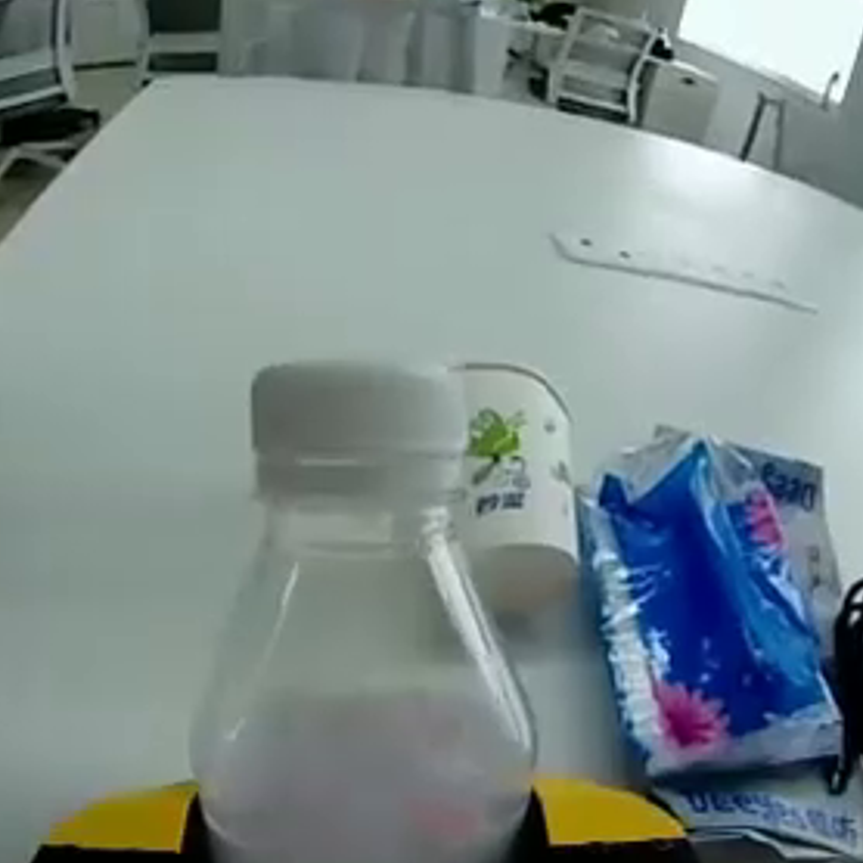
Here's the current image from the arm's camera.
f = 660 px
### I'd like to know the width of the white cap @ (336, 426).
0.7 inches

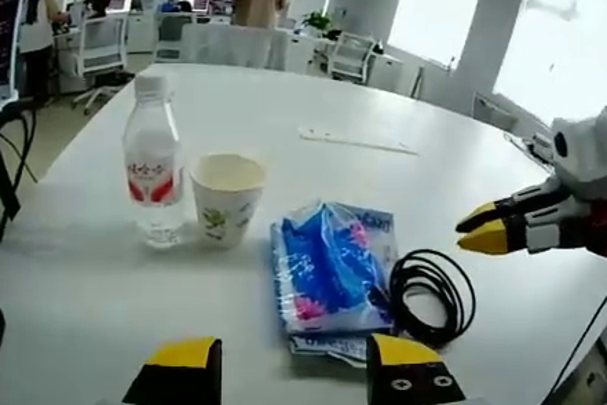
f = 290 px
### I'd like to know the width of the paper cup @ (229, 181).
2.3 inches

